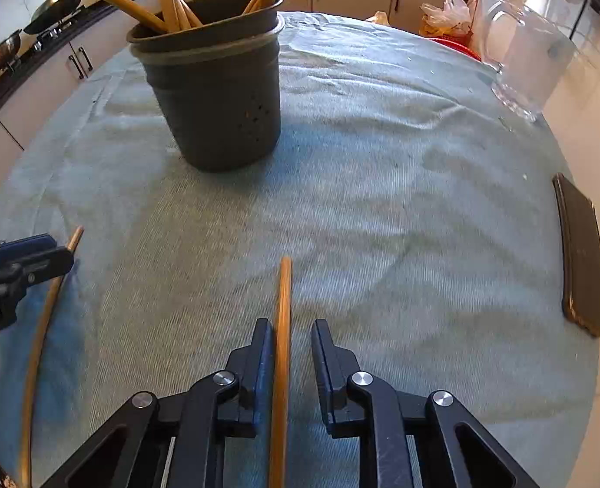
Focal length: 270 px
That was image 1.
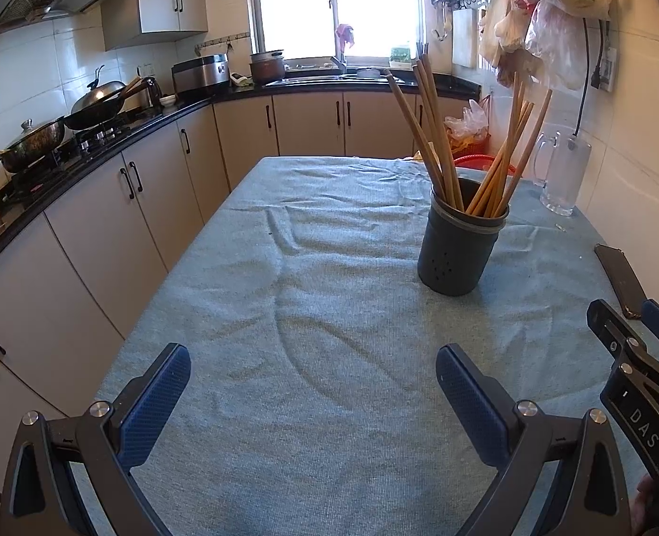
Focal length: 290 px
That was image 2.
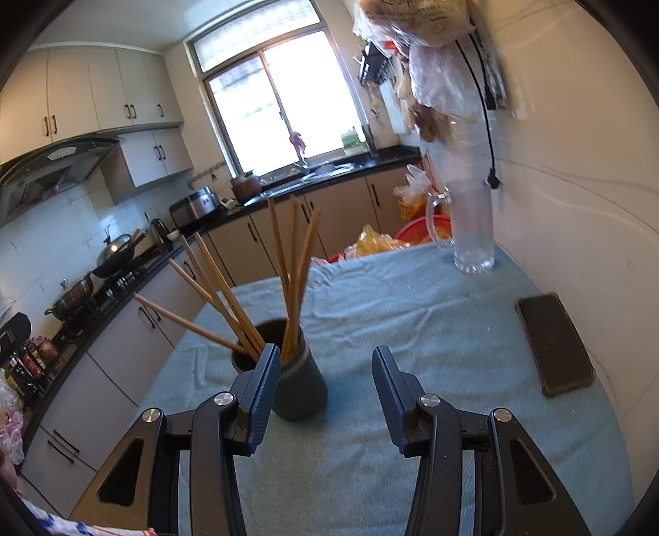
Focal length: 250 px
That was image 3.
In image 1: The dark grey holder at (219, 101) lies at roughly 0.116 m from the camera.
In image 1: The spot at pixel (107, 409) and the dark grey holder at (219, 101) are 0.180 m apart.
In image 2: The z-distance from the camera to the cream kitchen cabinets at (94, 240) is 0.717 m.
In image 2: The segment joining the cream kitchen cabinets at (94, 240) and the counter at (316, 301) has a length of 0.868 m.
